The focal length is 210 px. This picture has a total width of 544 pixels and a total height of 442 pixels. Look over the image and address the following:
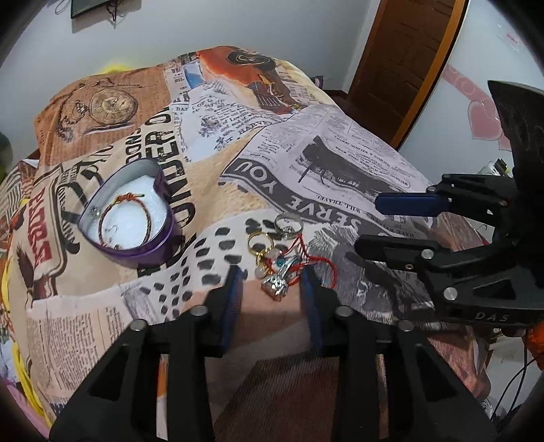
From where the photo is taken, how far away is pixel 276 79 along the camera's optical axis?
1.621 feet

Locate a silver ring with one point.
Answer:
[288, 224]

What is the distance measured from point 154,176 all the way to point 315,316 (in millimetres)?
183

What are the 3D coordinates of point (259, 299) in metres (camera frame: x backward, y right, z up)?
(-0.119, -0.008, -0.048)

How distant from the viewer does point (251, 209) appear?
0.518 ft

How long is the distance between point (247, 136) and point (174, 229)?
5.11 inches

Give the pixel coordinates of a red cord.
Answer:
(320,264)

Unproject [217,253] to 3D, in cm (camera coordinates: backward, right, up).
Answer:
(-13.5, -3.7, -2.3)

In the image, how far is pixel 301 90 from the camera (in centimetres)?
48.0

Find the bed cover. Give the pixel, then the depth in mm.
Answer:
[340,163], 244 mm

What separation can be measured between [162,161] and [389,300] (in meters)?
0.260

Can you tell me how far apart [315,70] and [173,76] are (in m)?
1.548

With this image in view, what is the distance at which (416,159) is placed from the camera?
99.0 centimetres

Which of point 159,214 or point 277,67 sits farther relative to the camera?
point 277,67

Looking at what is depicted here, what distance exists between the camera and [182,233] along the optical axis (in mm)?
174

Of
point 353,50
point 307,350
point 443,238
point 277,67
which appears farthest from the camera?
point 353,50

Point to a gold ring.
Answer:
(260, 242)

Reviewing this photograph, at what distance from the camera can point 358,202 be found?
0.606ft

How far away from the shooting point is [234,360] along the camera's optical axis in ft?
0.298

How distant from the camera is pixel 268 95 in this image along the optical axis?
0.430m

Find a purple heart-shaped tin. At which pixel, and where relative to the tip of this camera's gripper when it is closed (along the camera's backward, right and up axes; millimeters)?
(136, 218), offset (-21, -117, 36)

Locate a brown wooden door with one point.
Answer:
(405, 61)

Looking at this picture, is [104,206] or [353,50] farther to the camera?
[353,50]
